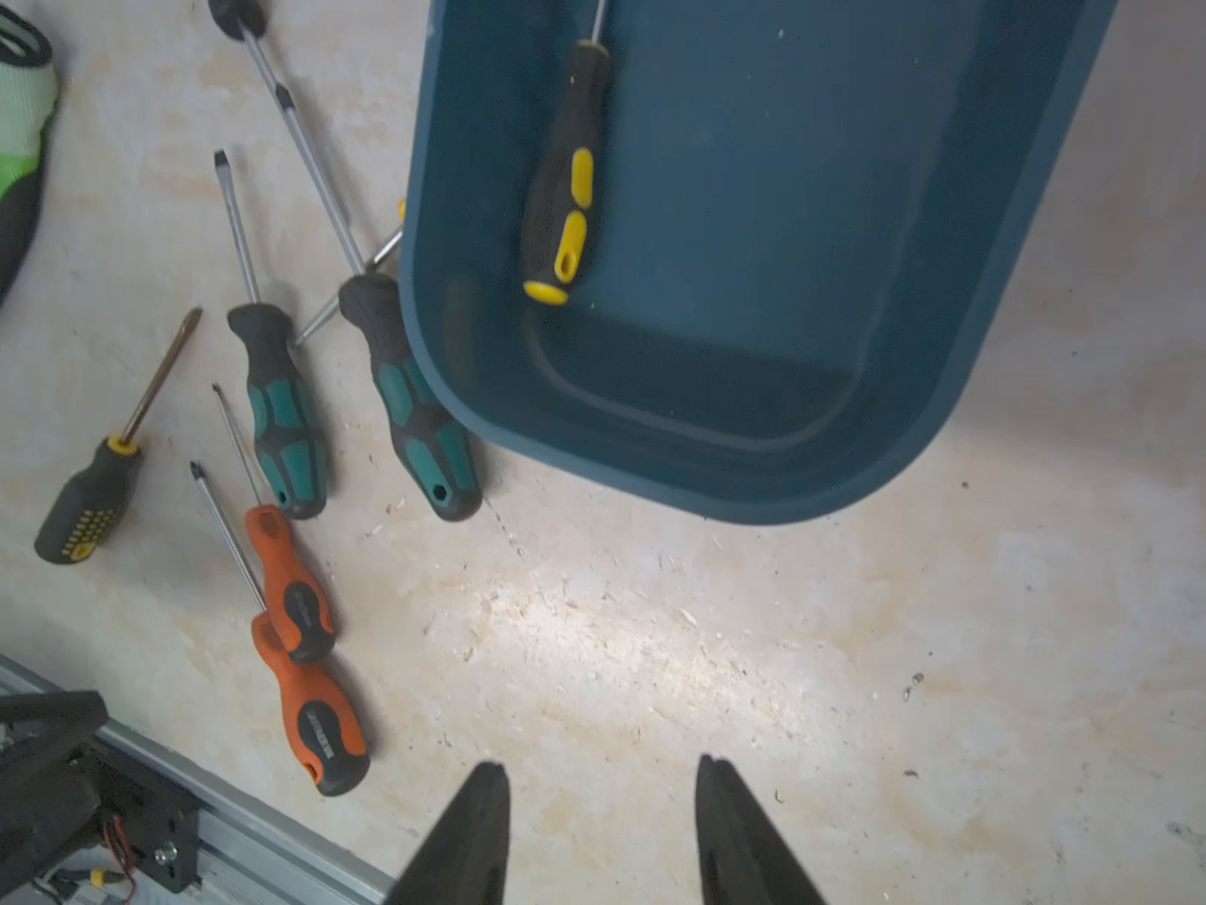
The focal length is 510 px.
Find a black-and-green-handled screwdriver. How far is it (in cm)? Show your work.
Pixel: (284, 412)
Opposite edges: (217, 151), (309, 517)
Apparent size = √((309 - 217)² + (517 - 151)²) = 377 px
Actual size ≈ 17.9 cm
Distance = focal length × actual size / apparent size = 510 × 17.9 / 377 = 24.2 cm
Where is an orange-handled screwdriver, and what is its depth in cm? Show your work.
Pixel: (319, 718)
Opposite edges: (190, 465), (352, 787)
Apparent size = √((352 - 190)² + (787 - 465)²) = 360 px
Actual size ≈ 19.8 cm
Distance = focal length × actual size / apparent size = 510 × 19.8 / 360 = 28.1 cm
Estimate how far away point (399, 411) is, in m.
0.214
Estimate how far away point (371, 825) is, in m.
0.294
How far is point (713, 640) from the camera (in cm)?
21.4
